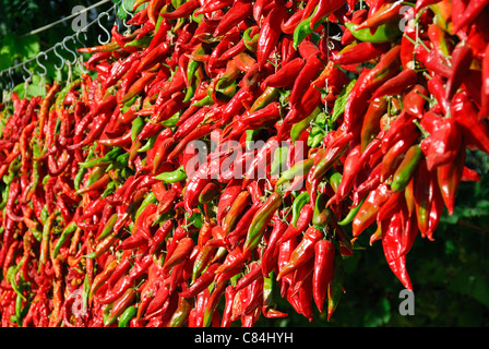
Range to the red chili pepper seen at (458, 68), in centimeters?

Somewhere near 135.6 centimeters.

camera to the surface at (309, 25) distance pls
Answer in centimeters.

That's 165.5 centimeters.

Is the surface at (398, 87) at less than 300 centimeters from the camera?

Yes.

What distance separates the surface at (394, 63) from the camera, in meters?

Approximately 1.521 meters.

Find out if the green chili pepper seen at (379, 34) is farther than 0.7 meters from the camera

Yes.

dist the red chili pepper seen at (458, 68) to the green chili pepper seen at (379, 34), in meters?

I'd say 0.208 meters.

